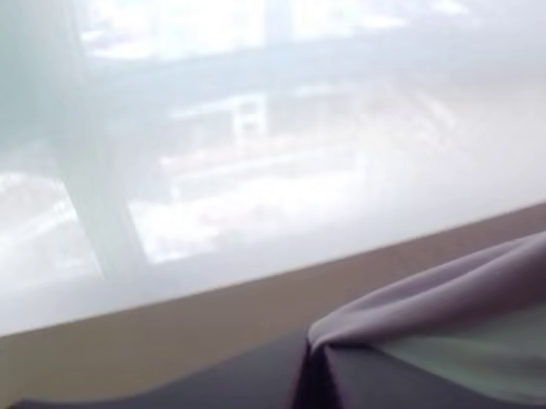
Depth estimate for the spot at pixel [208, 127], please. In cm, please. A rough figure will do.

Estimated at 67 cm.

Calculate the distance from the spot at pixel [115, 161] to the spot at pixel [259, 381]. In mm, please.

About 647 mm, straight-line.

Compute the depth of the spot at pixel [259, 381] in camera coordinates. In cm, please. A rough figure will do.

It's 6 cm away.

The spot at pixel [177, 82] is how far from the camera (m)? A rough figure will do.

Close to 0.61 m.

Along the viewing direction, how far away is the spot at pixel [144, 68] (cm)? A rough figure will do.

Roughly 58 cm.

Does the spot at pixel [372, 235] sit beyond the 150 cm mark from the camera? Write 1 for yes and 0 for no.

0

